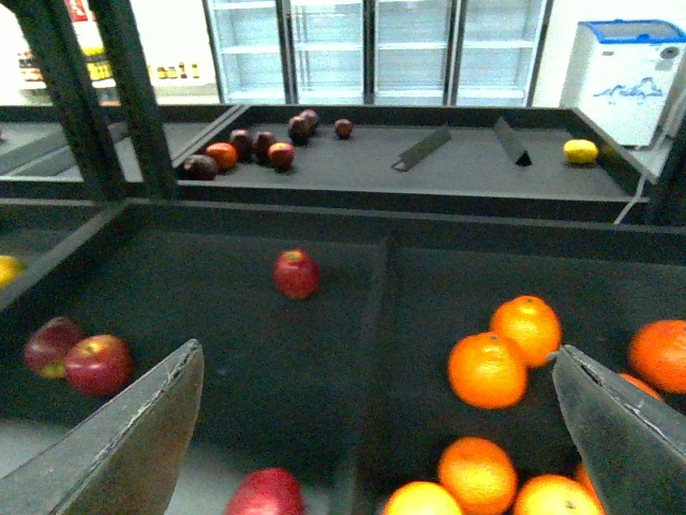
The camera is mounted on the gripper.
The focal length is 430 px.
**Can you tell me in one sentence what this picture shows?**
It shows dark produce display bins in a shop, sparsely stocked with oranges and red fruit, with the tips of a gripper in the foreground.

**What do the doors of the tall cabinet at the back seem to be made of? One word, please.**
Glass

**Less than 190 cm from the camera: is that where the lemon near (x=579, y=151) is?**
Yep.

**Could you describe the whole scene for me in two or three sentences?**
This looks like the produce area of a shop, with wide dark bins holding scattered red fruit on the left and bright oranges on the right. Two gripper fingers reach in from the lower corners. Behind the bins are a tall cabinet with empty shelves, a white chest with a blue top, and a shelf of small bottles or jars.

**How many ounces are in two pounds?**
32 ounces

